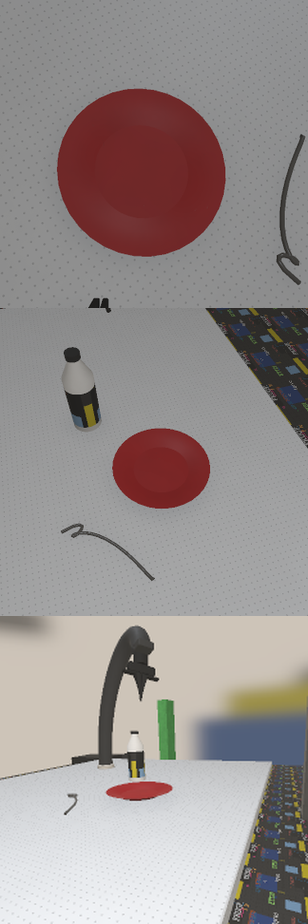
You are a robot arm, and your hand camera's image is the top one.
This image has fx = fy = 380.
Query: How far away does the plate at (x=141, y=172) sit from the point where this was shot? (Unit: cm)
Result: 45.9 cm
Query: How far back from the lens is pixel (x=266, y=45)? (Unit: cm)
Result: 55.1 cm
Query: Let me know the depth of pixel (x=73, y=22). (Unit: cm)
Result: 49.4 cm
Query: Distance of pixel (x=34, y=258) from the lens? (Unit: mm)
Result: 412 mm
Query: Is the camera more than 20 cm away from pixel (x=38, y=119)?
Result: Yes
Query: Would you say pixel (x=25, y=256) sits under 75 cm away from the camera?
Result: Yes
